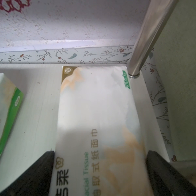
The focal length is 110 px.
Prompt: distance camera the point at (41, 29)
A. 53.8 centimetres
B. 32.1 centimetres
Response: B.

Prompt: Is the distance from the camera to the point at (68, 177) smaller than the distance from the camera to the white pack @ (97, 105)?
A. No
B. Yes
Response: B.

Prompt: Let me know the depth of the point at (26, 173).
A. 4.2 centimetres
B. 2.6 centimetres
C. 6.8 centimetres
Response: C.

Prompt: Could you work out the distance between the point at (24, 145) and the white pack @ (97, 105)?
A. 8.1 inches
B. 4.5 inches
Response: B.

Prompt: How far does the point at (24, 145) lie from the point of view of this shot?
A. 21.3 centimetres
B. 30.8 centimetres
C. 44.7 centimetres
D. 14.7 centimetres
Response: D.

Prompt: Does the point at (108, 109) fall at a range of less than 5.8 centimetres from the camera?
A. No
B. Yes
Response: A.

